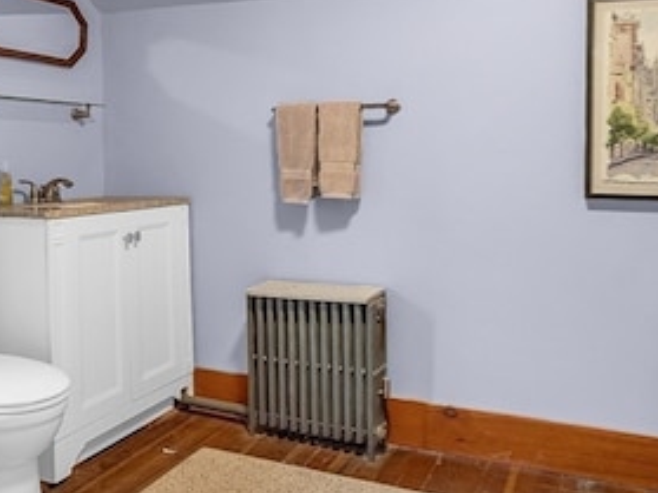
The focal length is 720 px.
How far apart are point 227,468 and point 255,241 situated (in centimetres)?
84

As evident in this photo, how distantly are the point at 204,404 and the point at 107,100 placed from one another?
52.5 inches

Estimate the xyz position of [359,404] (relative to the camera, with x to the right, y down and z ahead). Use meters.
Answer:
(0.11, 0.54, 2.53)

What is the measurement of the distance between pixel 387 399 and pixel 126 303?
3.27ft

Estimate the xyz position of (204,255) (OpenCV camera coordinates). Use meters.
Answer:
(-0.50, 0.03, 2.93)

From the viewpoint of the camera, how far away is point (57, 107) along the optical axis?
284 centimetres

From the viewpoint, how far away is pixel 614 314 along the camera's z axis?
7.67 ft

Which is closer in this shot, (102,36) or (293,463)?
(293,463)

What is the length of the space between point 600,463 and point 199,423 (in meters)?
1.45

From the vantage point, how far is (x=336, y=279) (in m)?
2.73

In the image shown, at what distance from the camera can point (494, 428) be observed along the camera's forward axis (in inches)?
99.4

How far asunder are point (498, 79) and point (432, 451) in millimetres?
1325

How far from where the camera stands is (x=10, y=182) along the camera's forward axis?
2615mm

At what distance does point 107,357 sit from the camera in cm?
250

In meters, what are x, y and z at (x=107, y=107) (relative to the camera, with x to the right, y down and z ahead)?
(-0.95, -0.60, 3.05)

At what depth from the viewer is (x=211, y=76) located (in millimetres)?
2829

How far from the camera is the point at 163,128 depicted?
9.67 ft

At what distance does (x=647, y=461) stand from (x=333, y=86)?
1642 millimetres

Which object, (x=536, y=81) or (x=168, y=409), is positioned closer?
(x=536, y=81)

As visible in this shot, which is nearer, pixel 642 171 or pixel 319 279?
pixel 642 171

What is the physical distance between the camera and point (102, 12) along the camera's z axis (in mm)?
2992
